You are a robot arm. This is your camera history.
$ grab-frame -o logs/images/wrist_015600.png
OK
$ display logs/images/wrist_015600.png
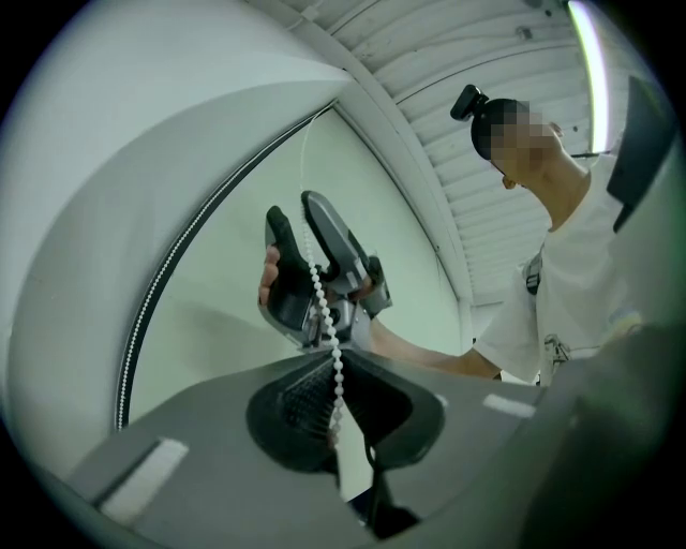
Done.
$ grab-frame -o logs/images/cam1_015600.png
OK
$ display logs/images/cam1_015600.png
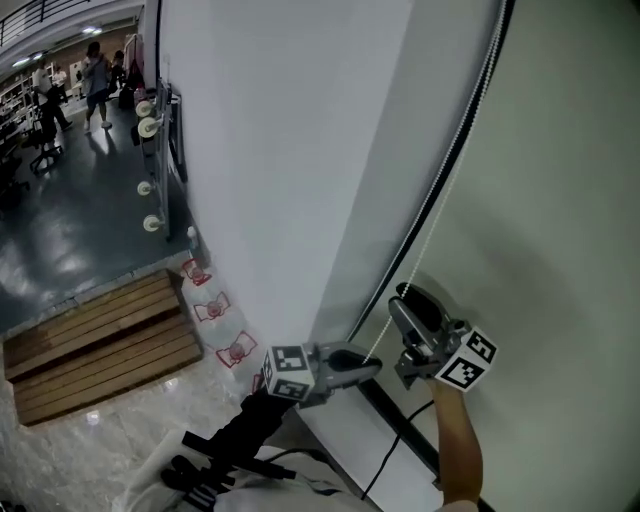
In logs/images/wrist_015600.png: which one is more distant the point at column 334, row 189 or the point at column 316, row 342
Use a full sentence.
When the point at column 334, row 189 and the point at column 316, row 342 are compared by camera distance, the farther is the point at column 334, row 189.

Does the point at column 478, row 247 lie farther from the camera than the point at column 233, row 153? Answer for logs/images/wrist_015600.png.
Yes.

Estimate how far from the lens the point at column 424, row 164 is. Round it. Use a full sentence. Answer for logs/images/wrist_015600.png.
The range from the camera to the point at column 424, row 164 is 108 cm.

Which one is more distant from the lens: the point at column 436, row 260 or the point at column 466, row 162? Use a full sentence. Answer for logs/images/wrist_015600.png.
As for the point at column 436, row 260 and the point at column 466, row 162, the farther away is the point at column 436, row 260.

